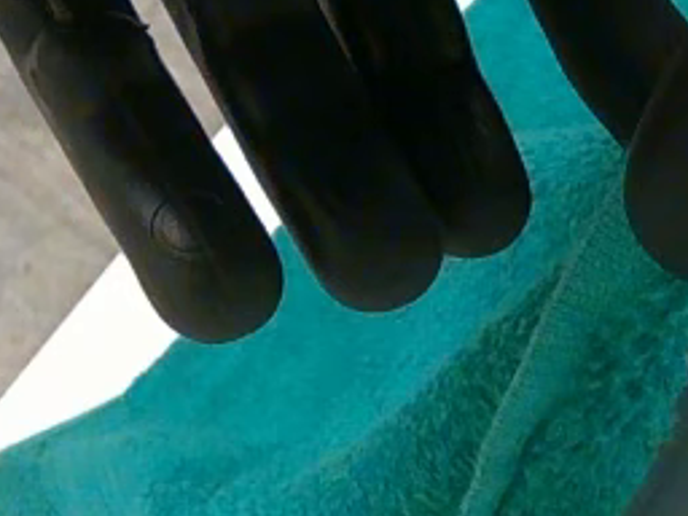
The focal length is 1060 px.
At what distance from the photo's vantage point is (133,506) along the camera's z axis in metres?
0.36

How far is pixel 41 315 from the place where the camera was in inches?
27.84

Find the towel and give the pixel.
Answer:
[331, 503]

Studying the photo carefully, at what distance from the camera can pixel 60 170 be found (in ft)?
2.33

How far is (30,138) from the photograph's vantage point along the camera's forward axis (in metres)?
0.70

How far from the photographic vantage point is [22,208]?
70.0 centimetres
